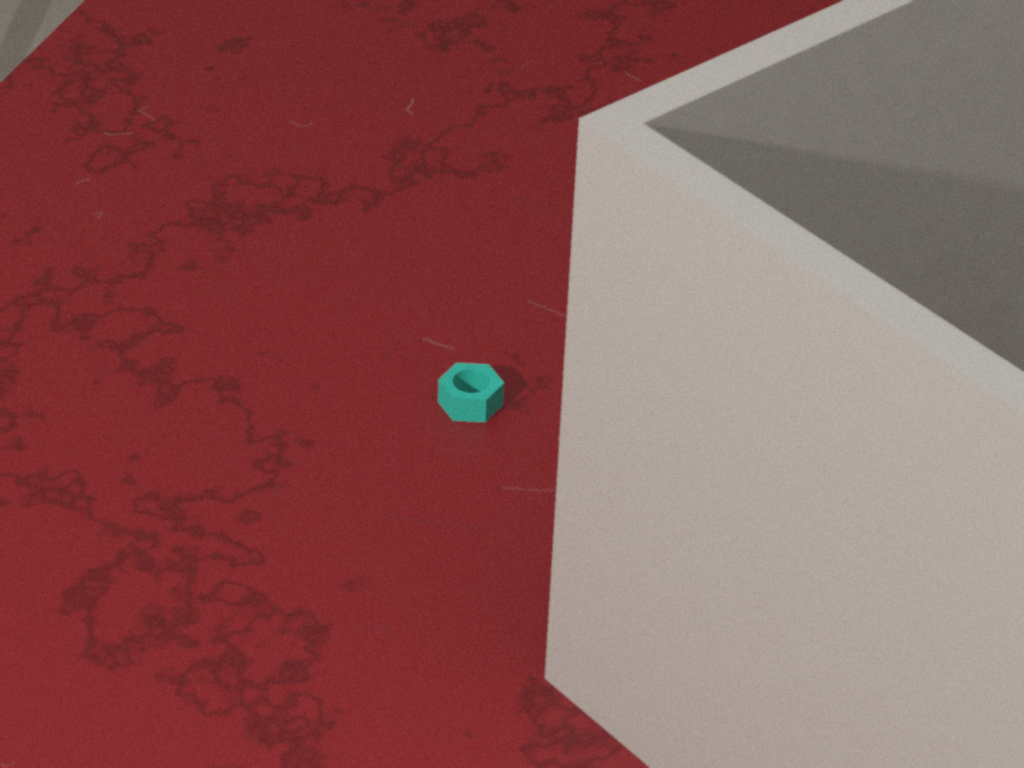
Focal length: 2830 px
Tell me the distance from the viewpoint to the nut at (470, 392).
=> 81cm
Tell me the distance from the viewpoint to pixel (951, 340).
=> 56cm
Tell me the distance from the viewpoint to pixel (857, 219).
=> 69cm
